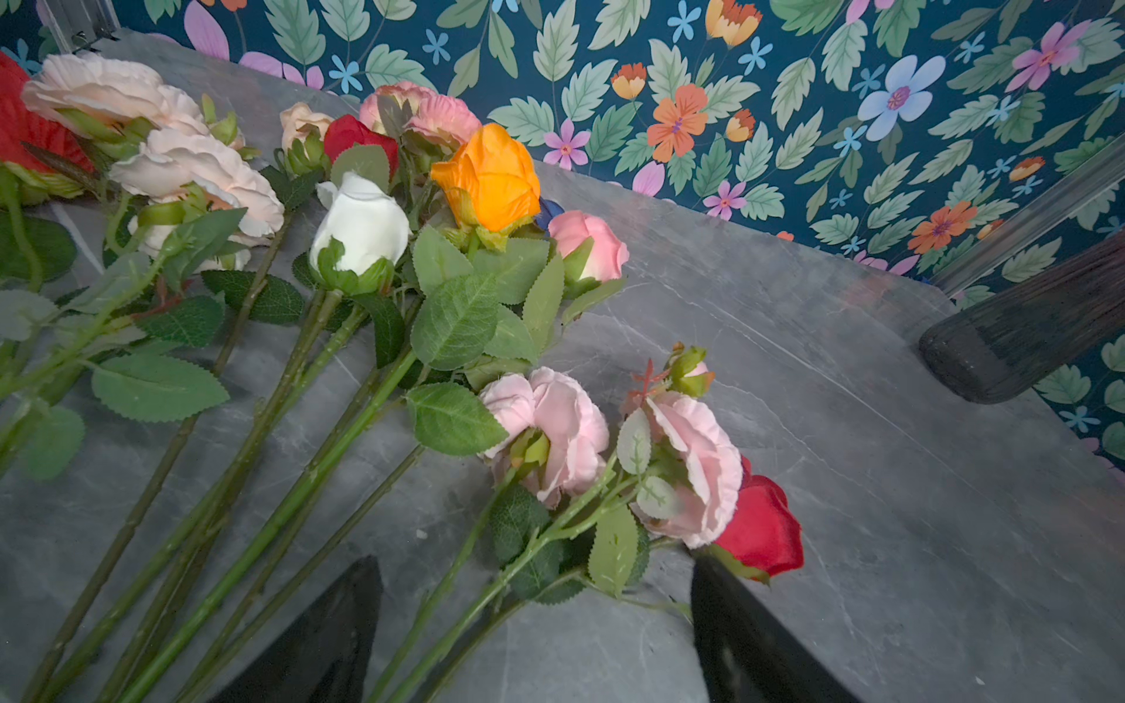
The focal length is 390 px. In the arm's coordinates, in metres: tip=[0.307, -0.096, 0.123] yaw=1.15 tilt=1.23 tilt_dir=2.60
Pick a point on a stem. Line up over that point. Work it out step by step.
Stem: at (310, 479)
Spot straight below the gripper: (456, 656)
Error right in the picture ≈ -0.073 m
Error up in the picture ≈ 0.051 m
Picture right, in the arm's axes = (cos(yaw), sin(yaw)) = (cos(1.15), sin(1.15)) = (0.408, 0.913)
Picture up, in the arm's axes = (-sin(yaw), cos(yaw)) = (-0.913, 0.408)
Move = error right · picture right + error up · picture up = -0.073 · (0.408, 0.913) + 0.051 · (-0.913, 0.408) = (-0.076, -0.046) m
Target = tip + move = (0.307, -0.096) + (-0.076, -0.046) = (0.231, -0.142) m
Distance to move = √((-0.076)² + (-0.046)²) = 0.089 m
Lined up before the move (within 0.02 m)? 0.089 ≥ 0.02, so no
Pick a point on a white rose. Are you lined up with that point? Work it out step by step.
White rose: at (177, 159)
Spot straight below the gripper: (456, 656)
Error right in the picture ≈ -0.180 m
Error up in the picture ≈ 0.181 m
Picture right, in the arm's axes = (cos(yaw), sin(yaw)) = (cos(1.15), sin(1.15)) = (0.408, 0.913)
Picture up, in the arm's axes = (-sin(yaw), cos(yaw)) = (-0.913, 0.408)
Move = error right · picture right + error up · picture up = -0.180 · (0.408, 0.913) + 0.181 · (-0.913, 0.408) = (-0.239, -0.090) m
Target = tip + move = (0.307, -0.096) + (-0.239, -0.090) = (0.068, -0.186) m
Distance to move = √((-0.239)² + (-0.090)²) = 0.255 m
Lined up (within 0.02 m)? 0.255 ≥ 0.02, so no
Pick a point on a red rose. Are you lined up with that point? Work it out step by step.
Red rose: at (759, 538)
Spot straight below the gripper: (456, 656)
Error right in the picture ≈ 0.150 m
Error up in the picture ≈ 0.047 m
Picture right, in the arm's axes = (cos(yaw), sin(yaw)) = (cos(1.15), sin(1.15)) = (0.408, 0.913)
Picture up, in the arm's axes = (-sin(yaw), cos(yaw)) = (-0.913, 0.408)
Move = error right · picture right + error up · picture up = 0.150 · (0.408, 0.913) + 0.047 · (-0.913, 0.408) = (0.018, 0.156) m
Target = tip + move = (0.307, -0.096) + (0.018, 0.156) = (0.325, 0.060) m
Distance to move = √(0.018² + 0.156²) = 0.157 m
Lined up (within 0.02 m)? 0.157 ≥ 0.02, so no
